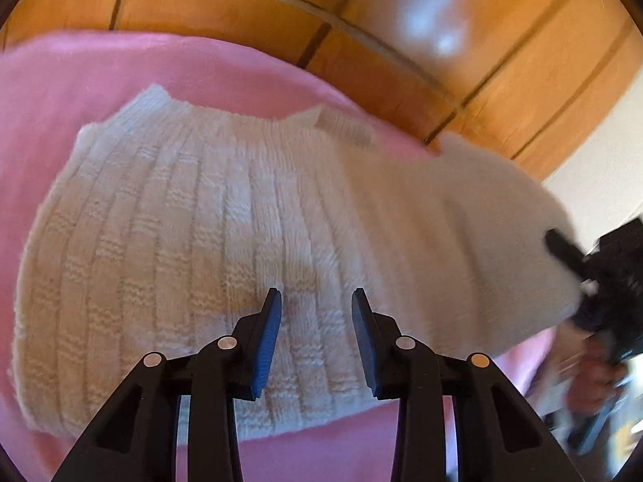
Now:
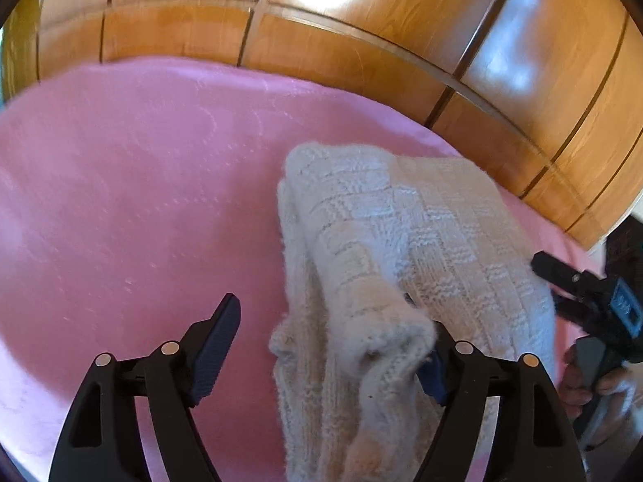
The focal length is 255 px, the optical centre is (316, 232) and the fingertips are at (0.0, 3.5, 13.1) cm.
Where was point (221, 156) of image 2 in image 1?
[43, 121]
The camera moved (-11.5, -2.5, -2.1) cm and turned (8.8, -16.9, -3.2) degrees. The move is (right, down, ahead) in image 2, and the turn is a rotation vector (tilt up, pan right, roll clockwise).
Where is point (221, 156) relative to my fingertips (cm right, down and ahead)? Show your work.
Same point in image 1: (43, 121)
Lens distortion: too large to triangulate
Depth by eye ≈ 21.0 cm
Right of the camera ≈ -8.5 cm
Down from the camera ≈ -6.8 cm
Offset = (right, down, depth) - fingertips = (-8.5, -6.8, 21.0) - (0.0, 3.5, 13.1) = (-8.5, -10.3, 7.9) cm
Between the fingers? no
